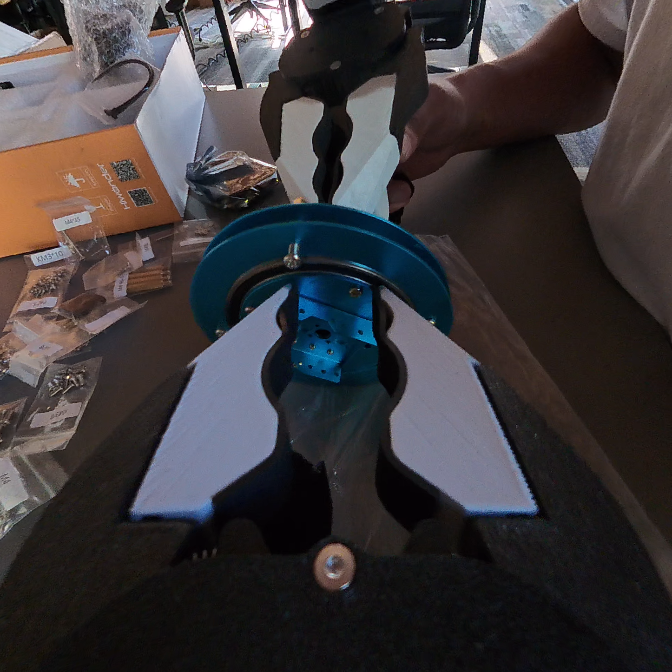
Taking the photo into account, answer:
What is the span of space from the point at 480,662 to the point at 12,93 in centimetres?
64.8

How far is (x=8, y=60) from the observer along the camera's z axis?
0.483m

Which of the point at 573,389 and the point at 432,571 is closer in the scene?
the point at 432,571

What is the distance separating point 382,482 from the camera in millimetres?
78

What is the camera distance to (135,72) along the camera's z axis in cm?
41.7

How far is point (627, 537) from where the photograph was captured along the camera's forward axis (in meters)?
0.060

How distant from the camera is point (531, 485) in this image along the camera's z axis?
0.219 feet

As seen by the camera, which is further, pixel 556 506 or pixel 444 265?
pixel 444 265

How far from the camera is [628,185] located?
227 mm

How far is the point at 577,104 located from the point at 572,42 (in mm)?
50

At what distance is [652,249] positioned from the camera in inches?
8.68

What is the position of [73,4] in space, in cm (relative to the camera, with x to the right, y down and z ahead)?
(-29.5, -37.4, 41.3)

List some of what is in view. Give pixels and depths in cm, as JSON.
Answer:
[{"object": "dark table", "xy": [522, 264], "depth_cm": 27.0}, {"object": "blue disc assembly", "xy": [319, 235], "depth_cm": 13.1}]

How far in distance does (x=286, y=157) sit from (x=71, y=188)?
0.231 metres

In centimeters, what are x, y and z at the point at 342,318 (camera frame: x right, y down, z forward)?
(0.3, -0.8, 16.2)

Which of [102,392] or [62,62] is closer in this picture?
[102,392]

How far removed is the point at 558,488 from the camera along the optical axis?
0.066 meters

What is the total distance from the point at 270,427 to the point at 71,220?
1.125ft
